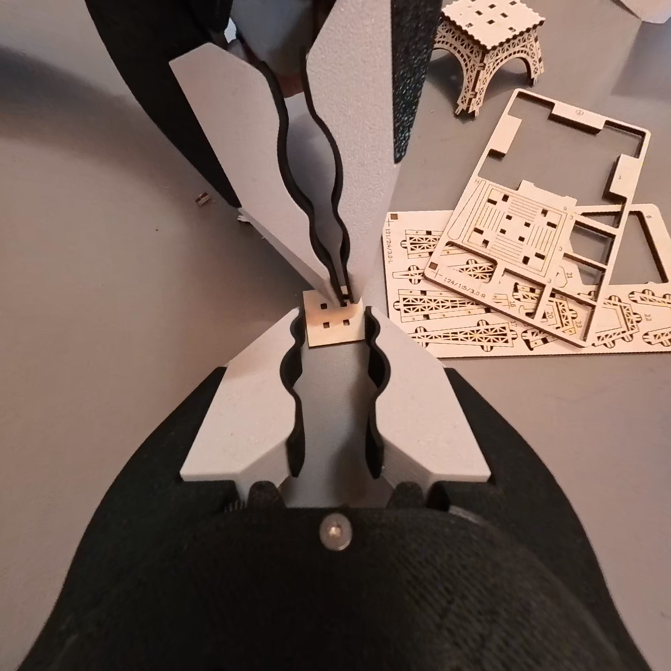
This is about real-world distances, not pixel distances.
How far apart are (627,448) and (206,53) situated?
0.226 metres

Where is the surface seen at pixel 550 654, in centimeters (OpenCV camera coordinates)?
(2.9, 4.3, 3.8)

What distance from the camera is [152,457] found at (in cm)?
6.6

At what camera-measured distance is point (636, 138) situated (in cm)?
18.5

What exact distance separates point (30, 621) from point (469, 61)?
1.211 ft

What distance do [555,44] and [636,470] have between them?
29.4cm

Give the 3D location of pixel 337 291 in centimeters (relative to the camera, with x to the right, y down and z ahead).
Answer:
(0.1, -2.1, 13.4)

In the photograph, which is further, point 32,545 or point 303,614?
point 32,545

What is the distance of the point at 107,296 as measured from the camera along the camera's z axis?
0.159 meters

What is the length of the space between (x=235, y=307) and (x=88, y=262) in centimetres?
9.4

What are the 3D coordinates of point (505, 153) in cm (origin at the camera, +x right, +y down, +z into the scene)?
(10.7, -11.5, 17.8)

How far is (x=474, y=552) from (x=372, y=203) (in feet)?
0.344

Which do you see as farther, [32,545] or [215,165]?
[32,545]

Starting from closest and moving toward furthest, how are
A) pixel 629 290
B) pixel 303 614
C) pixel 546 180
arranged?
pixel 303 614 < pixel 629 290 < pixel 546 180

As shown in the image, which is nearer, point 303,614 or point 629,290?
point 303,614

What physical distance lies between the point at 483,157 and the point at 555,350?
0.409 ft

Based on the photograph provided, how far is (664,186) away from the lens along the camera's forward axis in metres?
0.174

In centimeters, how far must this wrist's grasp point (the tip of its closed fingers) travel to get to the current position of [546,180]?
15.9

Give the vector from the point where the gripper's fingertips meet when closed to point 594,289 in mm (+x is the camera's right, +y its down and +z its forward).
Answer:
(142, -11, 2)

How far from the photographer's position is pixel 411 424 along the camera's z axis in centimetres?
7.4

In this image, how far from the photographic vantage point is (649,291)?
0.504ft

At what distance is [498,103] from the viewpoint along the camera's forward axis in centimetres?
19.6

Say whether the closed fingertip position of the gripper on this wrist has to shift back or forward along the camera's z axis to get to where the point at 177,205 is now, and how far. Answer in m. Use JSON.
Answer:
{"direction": "forward", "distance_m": 0.023}

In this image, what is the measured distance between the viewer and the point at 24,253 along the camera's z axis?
0.167m

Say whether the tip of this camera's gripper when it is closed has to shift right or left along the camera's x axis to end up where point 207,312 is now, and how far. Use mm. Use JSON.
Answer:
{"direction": "left", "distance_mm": 71}

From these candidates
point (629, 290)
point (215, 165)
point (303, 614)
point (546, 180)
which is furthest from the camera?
point (546, 180)

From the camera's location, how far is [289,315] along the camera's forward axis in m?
0.121
